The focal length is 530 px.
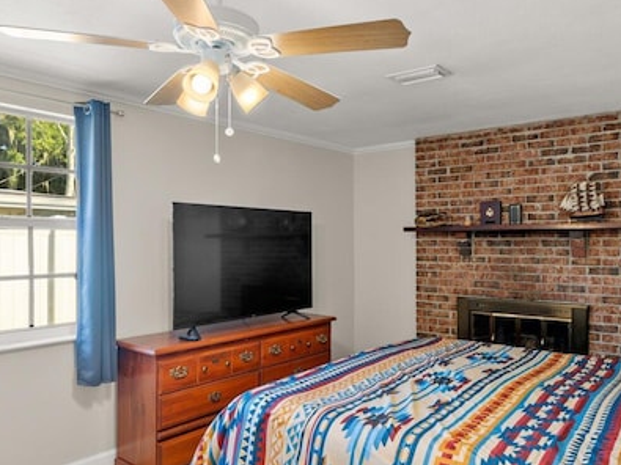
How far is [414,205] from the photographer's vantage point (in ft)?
16.2

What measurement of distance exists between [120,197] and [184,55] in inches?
44.4

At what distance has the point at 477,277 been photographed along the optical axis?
4.48m

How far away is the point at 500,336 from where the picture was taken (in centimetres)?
435

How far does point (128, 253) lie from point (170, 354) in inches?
30.0

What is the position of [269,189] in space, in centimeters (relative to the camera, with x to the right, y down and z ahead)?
(-34, -36, 446)

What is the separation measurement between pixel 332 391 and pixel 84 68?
6.98 ft

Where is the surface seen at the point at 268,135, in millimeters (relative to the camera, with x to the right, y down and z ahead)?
(-357, -813, 4464)

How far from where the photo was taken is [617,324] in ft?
12.6

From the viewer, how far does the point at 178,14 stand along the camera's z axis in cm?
150

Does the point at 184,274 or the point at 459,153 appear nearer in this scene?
the point at 184,274

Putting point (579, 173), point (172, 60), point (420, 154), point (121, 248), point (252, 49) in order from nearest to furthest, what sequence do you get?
point (252, 49) < point (172, 60) < point (121, 248) < point (579, 173) < point (420, 154)

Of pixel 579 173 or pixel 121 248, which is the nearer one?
pixel 121 248

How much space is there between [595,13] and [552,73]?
31.2 inches

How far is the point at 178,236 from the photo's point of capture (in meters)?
3.43

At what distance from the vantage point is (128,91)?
10.8 feet

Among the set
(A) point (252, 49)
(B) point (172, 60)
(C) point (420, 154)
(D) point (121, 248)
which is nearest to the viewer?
(A) point (252, 49)

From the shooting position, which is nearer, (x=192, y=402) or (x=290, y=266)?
(x=192, y=402)

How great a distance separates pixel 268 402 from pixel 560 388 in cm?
134

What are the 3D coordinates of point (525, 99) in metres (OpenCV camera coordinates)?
(1.43, -0.88, 3.51)

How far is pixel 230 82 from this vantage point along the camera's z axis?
204 cm

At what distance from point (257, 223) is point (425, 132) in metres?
1.73

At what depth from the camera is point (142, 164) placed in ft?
11.5
